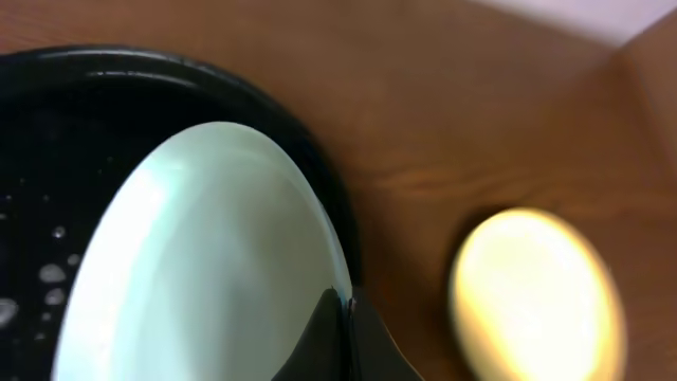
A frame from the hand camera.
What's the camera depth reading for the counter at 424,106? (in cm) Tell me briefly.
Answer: Approximately 39.2 centimetres.
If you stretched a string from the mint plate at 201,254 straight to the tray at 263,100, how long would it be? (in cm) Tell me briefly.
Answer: Roughly 20.4 centimetres in a straight line.
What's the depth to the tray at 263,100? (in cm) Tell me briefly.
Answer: I'd say 31.5 centimetres.
